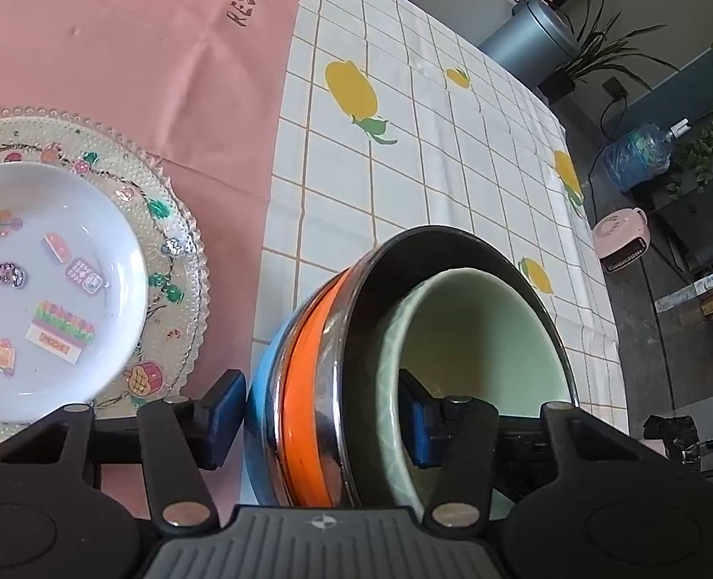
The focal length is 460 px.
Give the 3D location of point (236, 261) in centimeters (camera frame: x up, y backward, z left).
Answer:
(1.3, -20.7, 5.5)

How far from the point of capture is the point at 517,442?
0.303 feet

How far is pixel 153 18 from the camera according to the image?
229mm

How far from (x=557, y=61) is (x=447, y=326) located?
4.855ft

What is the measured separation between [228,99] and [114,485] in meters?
0.21

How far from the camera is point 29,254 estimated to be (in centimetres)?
13.4

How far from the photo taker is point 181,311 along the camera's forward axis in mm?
165

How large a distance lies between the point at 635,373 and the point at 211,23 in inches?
66.65

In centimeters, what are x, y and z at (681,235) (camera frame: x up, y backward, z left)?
(32.8, -244.7, -214.4)

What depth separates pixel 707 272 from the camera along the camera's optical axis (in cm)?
286.6

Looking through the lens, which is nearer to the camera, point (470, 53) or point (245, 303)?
point (245, 303)

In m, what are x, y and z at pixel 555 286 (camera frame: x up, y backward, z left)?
(0.002, -0.387, -0.179)

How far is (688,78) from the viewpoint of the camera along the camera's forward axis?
5.540ft

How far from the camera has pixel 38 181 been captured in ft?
0.45

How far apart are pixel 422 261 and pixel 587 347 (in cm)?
31.2

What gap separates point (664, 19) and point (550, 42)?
913mm

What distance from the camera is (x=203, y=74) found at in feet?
0.77

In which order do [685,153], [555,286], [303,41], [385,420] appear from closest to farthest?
[385,420] < [303,41] < [555,286] < [685,153]

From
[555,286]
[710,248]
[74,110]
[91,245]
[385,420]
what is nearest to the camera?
[385,420]

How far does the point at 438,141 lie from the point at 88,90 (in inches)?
10.45

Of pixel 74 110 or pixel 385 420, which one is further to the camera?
pixel 74 110

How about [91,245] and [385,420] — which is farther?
[91,245]

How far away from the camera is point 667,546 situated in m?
0.05
